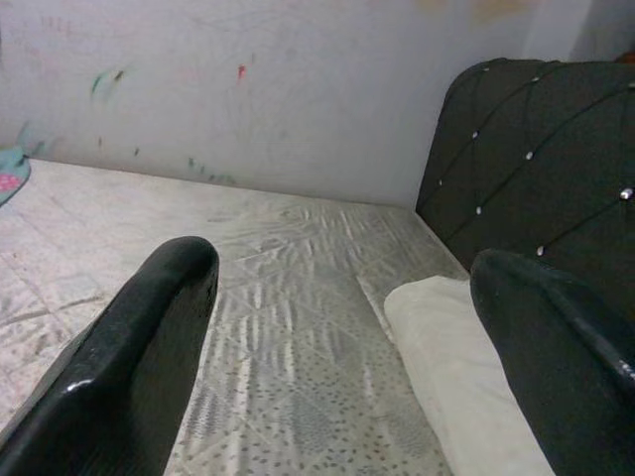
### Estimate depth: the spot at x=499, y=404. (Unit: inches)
Around 18.7 inches

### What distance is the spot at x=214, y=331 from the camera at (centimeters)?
Around 68.5 centimeters

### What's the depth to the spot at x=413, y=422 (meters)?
Around 0.591 meters

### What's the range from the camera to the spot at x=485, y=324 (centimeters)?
Around 9.8 centimeters

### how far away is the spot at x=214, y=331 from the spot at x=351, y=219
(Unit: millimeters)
Around 672 millimeters

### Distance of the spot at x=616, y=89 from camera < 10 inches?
No

